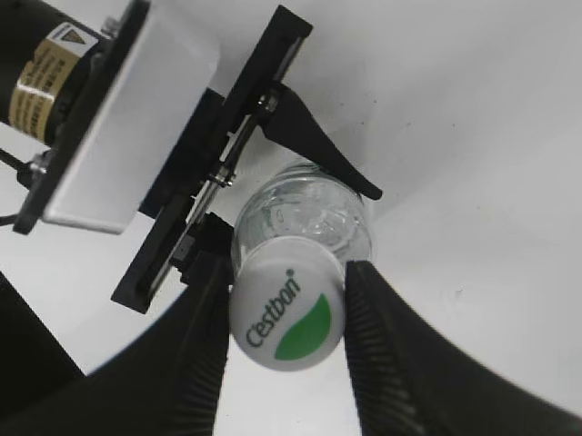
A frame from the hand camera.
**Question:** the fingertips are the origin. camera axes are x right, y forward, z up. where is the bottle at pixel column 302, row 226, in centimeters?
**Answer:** (0.4, 4.1, 1.6)

